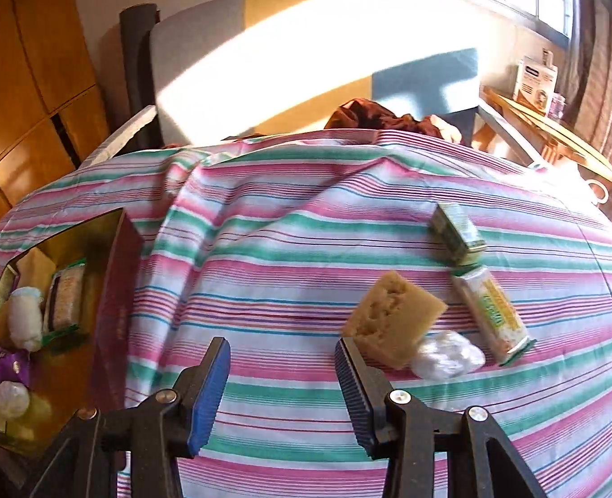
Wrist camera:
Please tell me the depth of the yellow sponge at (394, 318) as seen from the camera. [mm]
Approximately 196 mm.
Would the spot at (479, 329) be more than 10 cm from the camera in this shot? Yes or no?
Yes.
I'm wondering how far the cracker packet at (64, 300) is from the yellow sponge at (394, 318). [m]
Approximately 0.341 m.
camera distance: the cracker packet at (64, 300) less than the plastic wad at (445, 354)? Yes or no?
No.
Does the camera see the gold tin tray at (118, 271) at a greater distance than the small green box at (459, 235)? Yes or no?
No.
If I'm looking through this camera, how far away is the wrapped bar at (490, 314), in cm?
Approximately 20.5 cm.
